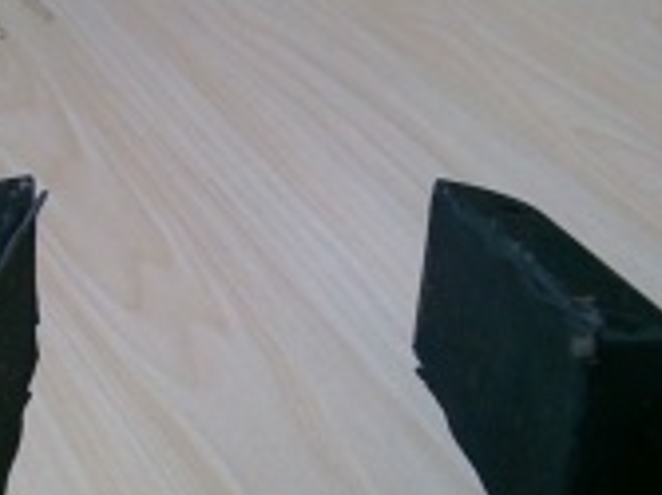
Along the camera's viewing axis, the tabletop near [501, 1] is 41 centimeters out.
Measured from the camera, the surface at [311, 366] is 32 centimeters away.
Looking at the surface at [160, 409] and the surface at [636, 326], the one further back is the surface at [160, 409].
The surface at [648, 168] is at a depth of 35 centimeters.
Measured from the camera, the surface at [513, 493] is 9 centimeters away.
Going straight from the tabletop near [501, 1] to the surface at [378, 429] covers 21 centimeters.
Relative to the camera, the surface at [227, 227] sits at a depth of 35 centimeters.
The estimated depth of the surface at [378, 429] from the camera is 30 centimeters.
